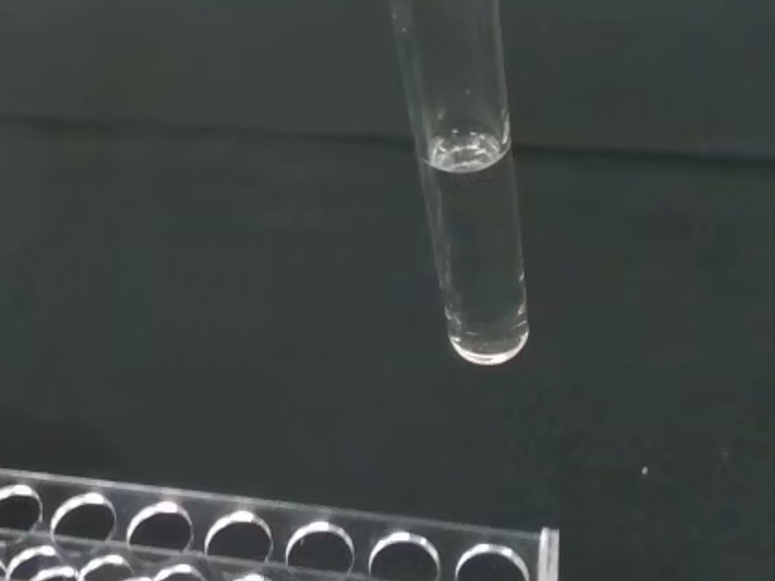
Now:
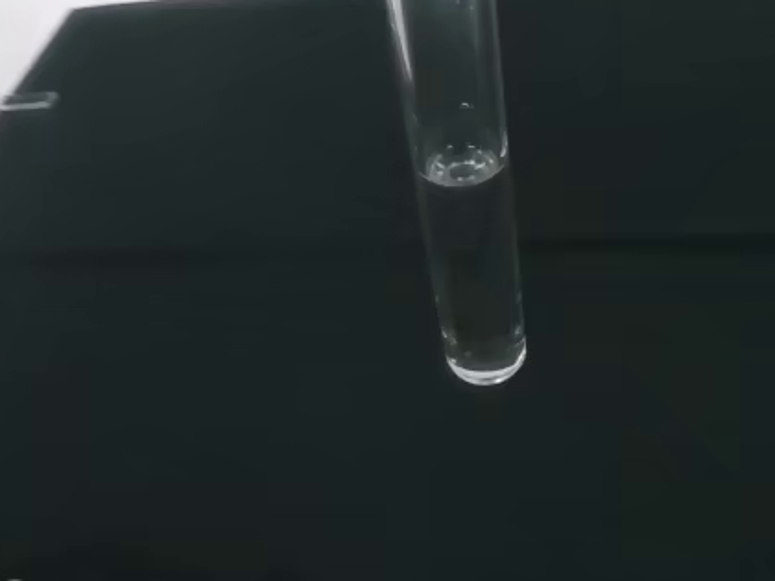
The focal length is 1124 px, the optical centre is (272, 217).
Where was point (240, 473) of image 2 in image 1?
[55, 350]
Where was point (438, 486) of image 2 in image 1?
[258, 380]
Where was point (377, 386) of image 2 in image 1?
[216, 274]
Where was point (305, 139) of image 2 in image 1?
[191, 16]
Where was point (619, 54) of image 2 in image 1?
out of view
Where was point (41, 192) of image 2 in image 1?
out of view
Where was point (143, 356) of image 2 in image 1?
out of view
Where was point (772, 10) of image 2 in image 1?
out of view
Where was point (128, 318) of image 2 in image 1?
out of view
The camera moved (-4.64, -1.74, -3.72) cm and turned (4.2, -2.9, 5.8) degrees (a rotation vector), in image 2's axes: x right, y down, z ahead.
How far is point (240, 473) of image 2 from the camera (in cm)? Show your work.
Same point in image 1: (55, 350)
Lens distortion: small
Without the rotation = (55, 350) rotated by (-4.2, 2.9, -5.8) degrees = (130, 451)
Disparity in x = 130 - 240 = -110 px
Pixels from centre = 130 - 272 = -142 px
Depth = (focal length * move right - pixels from centre * move ahead) / disparity = (1124 * (-4.64) - (-142) * (-3.72)) / (-110) = (-5215.36 - 528.24) / (-110) = -5743.6 / (-110) = 52.2 cm
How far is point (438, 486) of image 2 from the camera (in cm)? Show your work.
Same point in image 1: (258, 380)
Lens distortion: small
Without the rotation = (258, 380) rotated by (-4.2, 2.9, -5.8) degrees = (336, 463)
Disparity in x = 336 - 438 = -102 px
Pixels from centre = 336 - 272 = 64 px
Depth = (focal length * move right - pixels from centre * move ahead) / disparity = (1124 * (-4.64) - 64 * (-3.72)) / (-102) = (-5215.36 - (-238.08)) / (-102) = -4977.28 / (-102) = 48.8 cm
